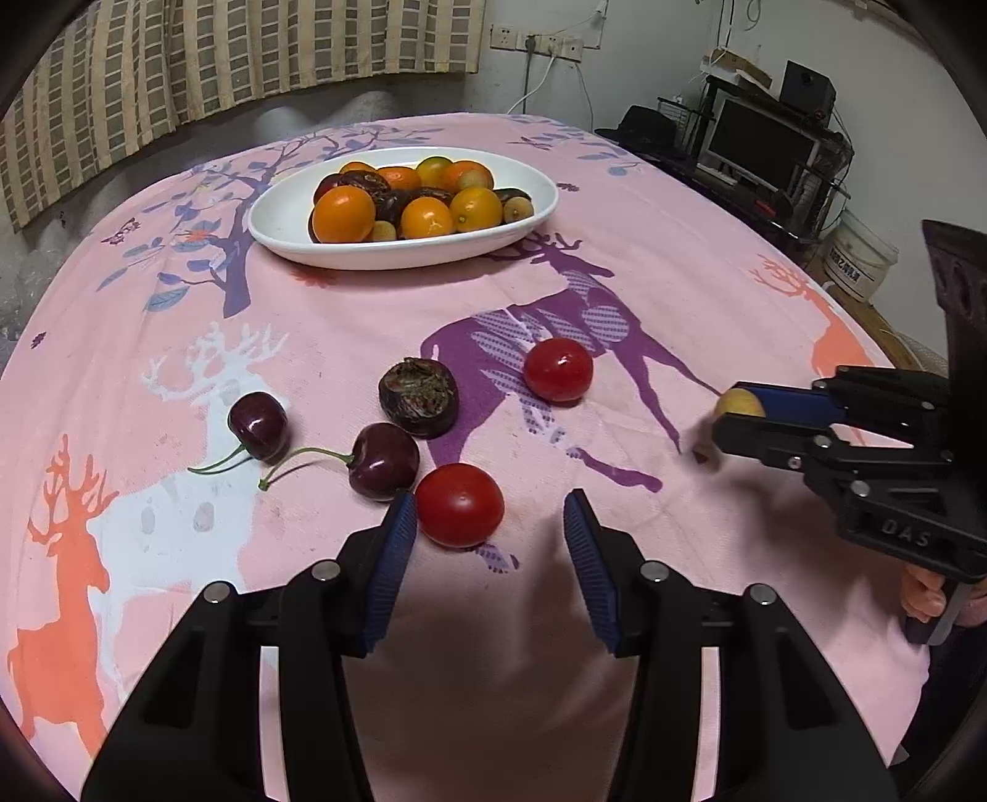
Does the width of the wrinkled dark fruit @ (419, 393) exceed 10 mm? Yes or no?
Yes.

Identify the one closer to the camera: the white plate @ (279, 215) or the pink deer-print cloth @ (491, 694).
The pink deer-print cloth.

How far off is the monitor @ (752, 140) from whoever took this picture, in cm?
About 88.1 cm.

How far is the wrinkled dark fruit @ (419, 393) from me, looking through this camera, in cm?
About 15.4 cm.

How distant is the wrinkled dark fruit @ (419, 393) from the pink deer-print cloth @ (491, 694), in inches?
About 4.6 in.

